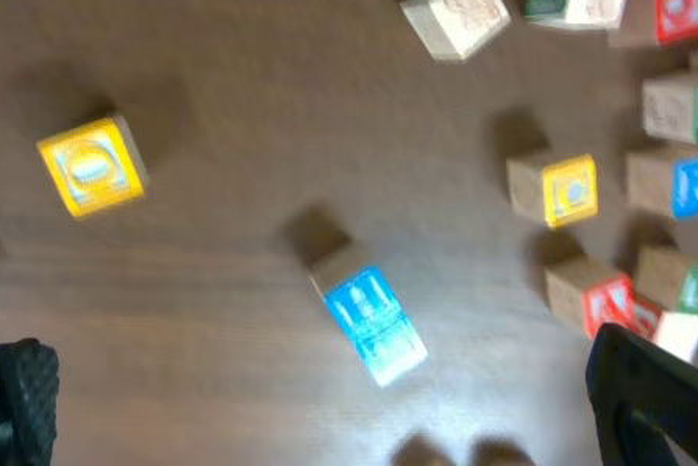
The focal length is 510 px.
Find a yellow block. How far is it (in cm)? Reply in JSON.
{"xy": [572, 175], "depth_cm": 25.5}
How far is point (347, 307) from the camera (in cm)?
24.2
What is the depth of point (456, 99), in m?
0.264
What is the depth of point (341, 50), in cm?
24.4
